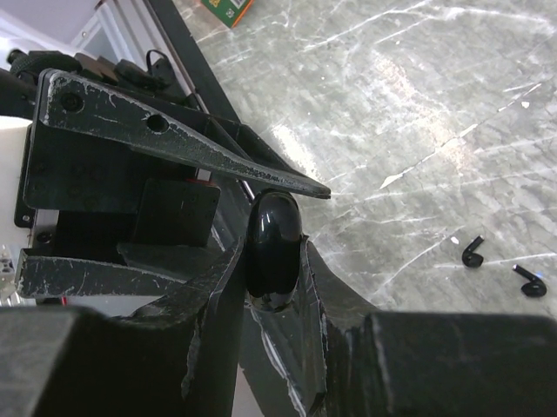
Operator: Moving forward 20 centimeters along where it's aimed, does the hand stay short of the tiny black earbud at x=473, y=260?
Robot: nope
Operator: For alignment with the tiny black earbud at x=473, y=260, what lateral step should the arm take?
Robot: 18.0 centimeters to the right
